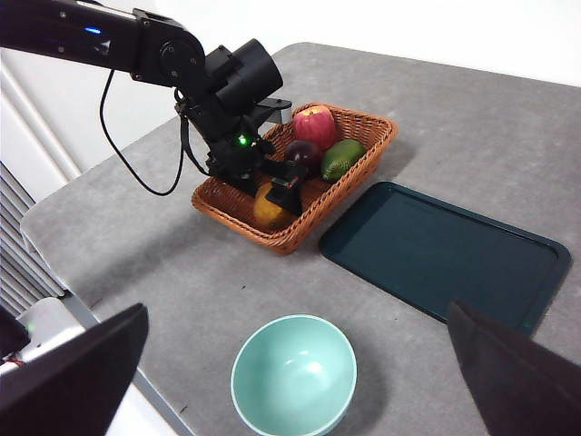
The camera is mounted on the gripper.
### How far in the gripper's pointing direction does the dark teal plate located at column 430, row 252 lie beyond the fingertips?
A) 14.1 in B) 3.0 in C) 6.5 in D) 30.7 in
A)

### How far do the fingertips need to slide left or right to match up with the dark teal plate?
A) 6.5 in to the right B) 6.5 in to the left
A)

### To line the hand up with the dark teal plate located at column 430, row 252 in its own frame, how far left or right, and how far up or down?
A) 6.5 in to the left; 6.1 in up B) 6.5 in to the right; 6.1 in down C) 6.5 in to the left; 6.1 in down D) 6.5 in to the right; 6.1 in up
B)

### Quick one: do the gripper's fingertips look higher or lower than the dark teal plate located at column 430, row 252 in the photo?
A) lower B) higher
A)

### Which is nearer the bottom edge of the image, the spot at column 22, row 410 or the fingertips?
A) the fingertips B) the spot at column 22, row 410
B)

